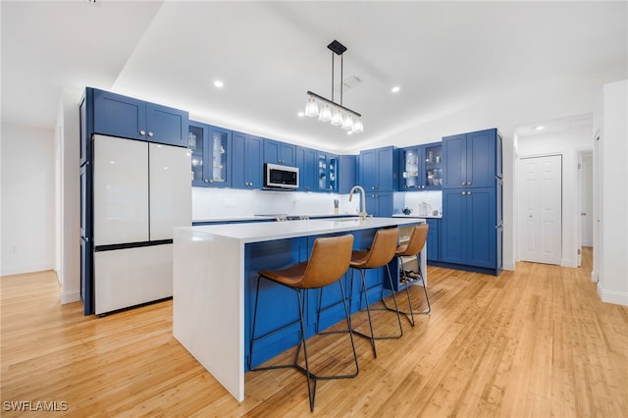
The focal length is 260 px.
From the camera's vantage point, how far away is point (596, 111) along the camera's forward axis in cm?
356

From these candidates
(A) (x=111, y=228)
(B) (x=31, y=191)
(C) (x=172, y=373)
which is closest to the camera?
(C) (x=172, y=373)

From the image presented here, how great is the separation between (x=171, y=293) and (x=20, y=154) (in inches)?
140

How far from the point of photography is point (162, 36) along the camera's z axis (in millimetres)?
2445

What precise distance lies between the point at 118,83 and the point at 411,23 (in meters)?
3.33

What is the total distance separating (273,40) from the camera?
8.88 ft

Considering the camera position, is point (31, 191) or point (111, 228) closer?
point (111, 228)

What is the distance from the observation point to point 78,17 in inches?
72.3

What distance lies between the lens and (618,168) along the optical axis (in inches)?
113

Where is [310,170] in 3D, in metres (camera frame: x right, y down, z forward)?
(-0.07, -0.81, 5.46)

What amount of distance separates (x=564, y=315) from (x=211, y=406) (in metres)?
3.27

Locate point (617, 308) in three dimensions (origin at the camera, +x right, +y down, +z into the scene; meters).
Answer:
(3.18, 1.04, 2.73)

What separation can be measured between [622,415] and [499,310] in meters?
1.42

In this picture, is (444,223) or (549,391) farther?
(444,223)

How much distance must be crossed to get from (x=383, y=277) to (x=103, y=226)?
2998mm

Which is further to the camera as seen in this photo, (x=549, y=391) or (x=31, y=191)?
(x=31, y=191)

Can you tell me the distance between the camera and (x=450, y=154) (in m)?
4.57

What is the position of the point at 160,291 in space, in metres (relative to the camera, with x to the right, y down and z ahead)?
(-1.73, 0.93, 2.93)

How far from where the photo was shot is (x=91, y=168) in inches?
101

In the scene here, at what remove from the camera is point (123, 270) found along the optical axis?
2686 millimetres

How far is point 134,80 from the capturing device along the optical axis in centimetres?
302

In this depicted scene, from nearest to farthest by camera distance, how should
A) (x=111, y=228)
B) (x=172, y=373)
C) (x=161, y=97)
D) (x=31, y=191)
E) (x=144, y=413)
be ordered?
(x=144, y=413) < (x=172, y=373) < (x=111, y=228) < (x=161, y=97) < (x=31, y=191)

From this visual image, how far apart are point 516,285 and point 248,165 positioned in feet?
14.3
